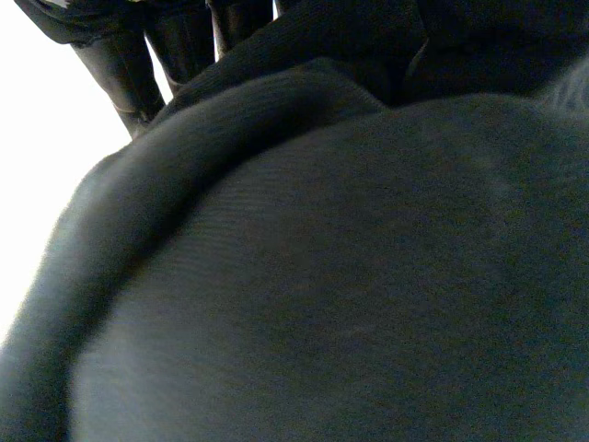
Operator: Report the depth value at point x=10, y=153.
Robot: 560 millimeters
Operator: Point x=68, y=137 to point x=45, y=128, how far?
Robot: 40 millimeters
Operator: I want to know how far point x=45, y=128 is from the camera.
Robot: 579 millimeters
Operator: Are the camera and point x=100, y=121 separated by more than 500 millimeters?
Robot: yes
